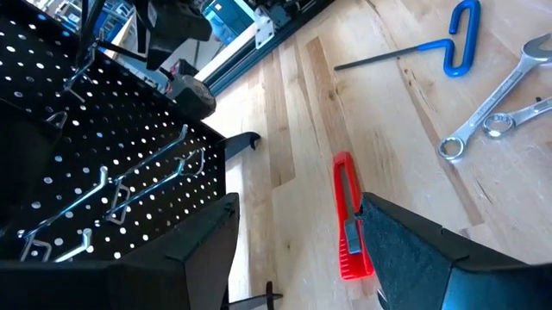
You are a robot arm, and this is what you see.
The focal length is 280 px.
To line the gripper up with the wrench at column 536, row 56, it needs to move 0.218 metres right.
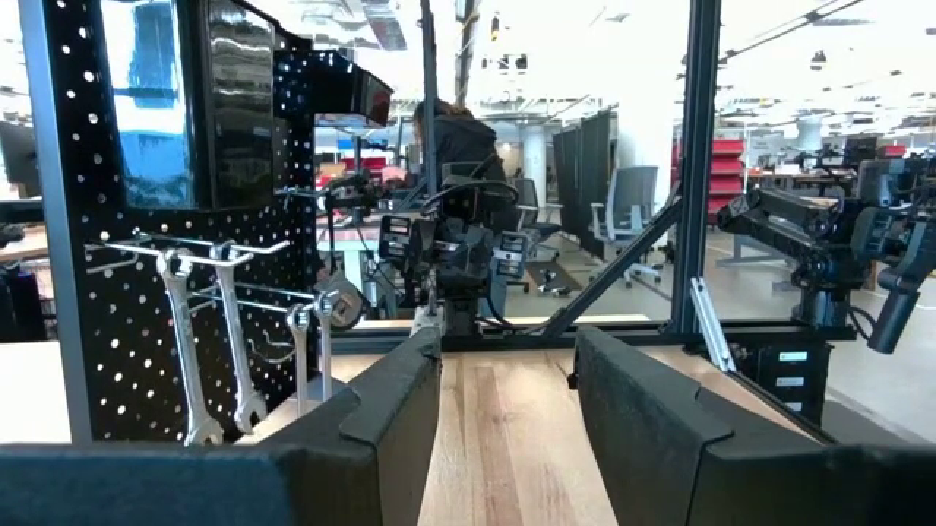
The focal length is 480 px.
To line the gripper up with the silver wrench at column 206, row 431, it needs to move 0.188 metres left.
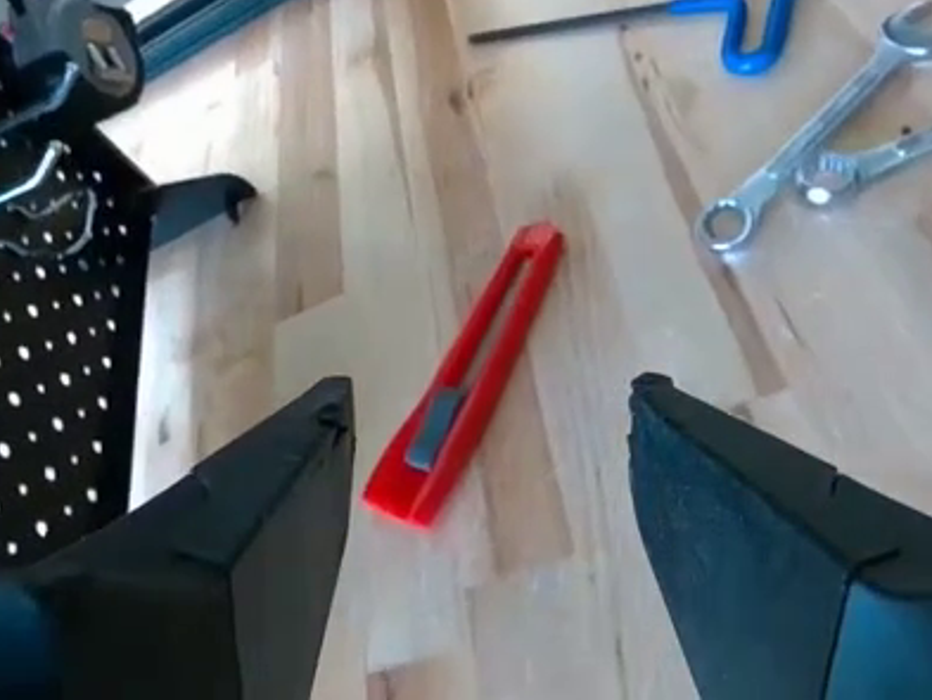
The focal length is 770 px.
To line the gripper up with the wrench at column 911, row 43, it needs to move 0.184 metres right.
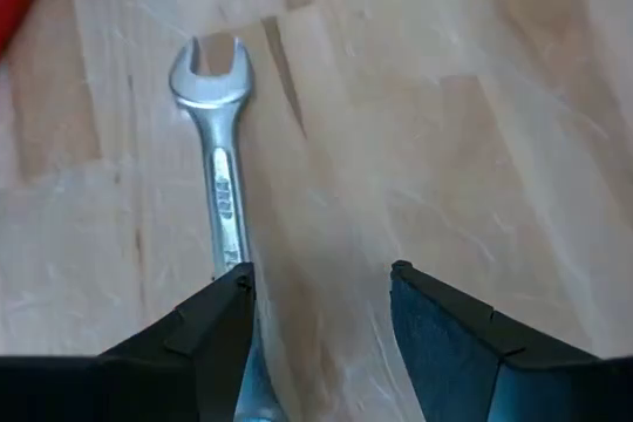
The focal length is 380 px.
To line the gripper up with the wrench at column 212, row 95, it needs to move 0.038 metres left.
